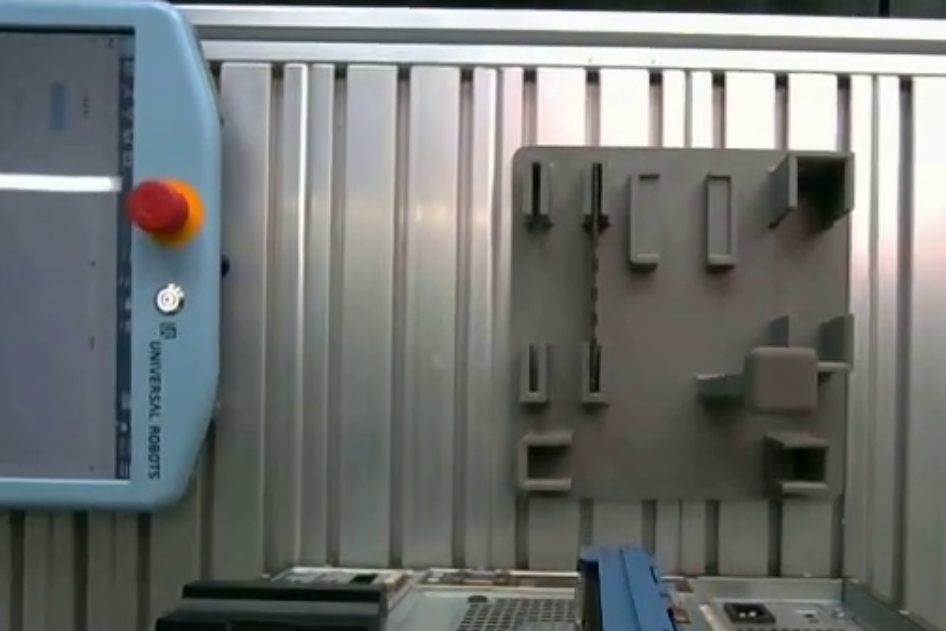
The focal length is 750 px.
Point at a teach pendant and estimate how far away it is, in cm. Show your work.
Location: (81, 254)
Endpoints: (105, 0), (105, 507)
Size in pixels = 507 - 0 = 507 px
True size ≈ 28.8 cm
Depth = focal length · true size / size in pixels = 750 · 28.8 / 507 = 42.6 cm
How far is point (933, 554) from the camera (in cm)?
46.8
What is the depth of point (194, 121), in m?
0.419
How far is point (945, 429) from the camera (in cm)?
46.8
